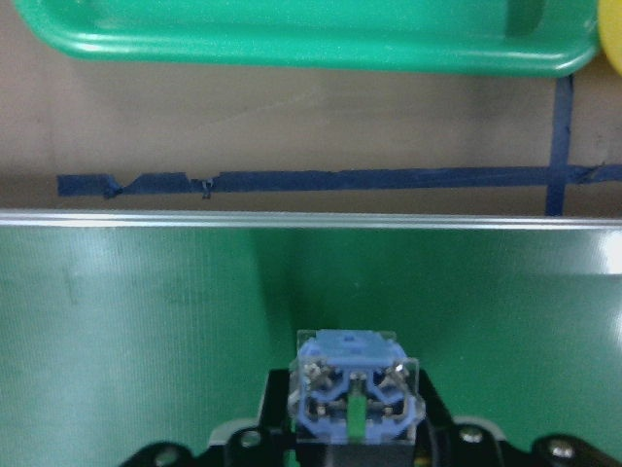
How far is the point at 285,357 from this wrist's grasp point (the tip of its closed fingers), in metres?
0.027

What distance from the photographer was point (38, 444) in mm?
166

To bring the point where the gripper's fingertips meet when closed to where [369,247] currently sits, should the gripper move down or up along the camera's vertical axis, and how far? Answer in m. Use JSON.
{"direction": "up", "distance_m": 0.053}

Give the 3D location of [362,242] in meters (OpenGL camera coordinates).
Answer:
(0.018, -0.003, -0.163)

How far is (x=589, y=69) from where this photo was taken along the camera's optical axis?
8.91 inches

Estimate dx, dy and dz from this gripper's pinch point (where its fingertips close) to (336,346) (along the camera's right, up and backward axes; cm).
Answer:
(-0.4, 2.2, 1.9)

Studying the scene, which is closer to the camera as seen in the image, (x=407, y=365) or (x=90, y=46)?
(x=407, y=365)

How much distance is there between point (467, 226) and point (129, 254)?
4.76 inches

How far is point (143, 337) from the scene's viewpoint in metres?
0.163

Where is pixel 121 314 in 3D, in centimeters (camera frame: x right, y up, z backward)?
(-6.8, -2.9, -16.0)

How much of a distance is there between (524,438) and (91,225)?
18.9 cm

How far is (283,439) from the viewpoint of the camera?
0.126 metres

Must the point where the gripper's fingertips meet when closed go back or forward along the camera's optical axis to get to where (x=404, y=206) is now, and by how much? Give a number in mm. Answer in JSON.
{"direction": "forward", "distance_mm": 72}

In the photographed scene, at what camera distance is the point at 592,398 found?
18.8 centimetres

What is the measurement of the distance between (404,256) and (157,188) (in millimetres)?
123

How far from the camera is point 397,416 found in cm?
12.9

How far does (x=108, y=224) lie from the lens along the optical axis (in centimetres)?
15.3

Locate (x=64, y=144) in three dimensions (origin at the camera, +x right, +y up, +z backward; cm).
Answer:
(-11.5, 4.1, -20.9)

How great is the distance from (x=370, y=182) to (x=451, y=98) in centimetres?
5.7

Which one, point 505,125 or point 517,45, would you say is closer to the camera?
point 517,45

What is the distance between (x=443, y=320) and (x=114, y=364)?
123 mm

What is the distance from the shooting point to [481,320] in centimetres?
17.5

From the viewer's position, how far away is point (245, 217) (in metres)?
0.163

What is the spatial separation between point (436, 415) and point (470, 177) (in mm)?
142

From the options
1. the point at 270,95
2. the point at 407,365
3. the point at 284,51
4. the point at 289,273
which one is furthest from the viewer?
the point at 270,95

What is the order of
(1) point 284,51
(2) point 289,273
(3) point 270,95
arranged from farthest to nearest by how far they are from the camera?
(3) point 270,95 → (1) point 284,51 → (2) point 289,273

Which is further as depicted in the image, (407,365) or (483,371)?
(483,371)
